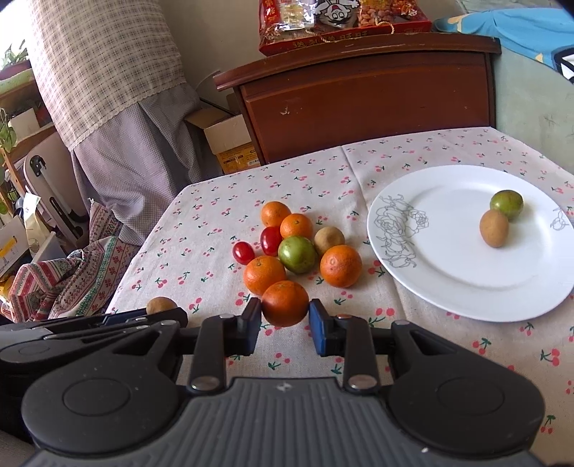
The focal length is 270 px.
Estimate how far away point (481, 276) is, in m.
0.151
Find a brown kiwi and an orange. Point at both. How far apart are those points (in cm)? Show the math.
Brown kiwi: pixel (328, 239), depth ~ 21.0 cm
Orange: pixel (285, 303), depth ~ 13.6 cm
Offset in the image plane ~ 4.8 cm
Depth offset = 21.0 - 13.6 = 7.4 cm
Straight-line distance = sqrt(offset in the image plane**2 + depth offset**2) = sqrt(4.8**2 + 7.4**2) = 8.8 cm
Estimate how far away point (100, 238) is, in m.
0.508
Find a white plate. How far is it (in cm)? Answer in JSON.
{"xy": [448, 272], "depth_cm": 16.5}
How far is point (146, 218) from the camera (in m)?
0.518
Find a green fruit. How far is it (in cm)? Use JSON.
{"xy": [506, 204], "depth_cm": 16.5}
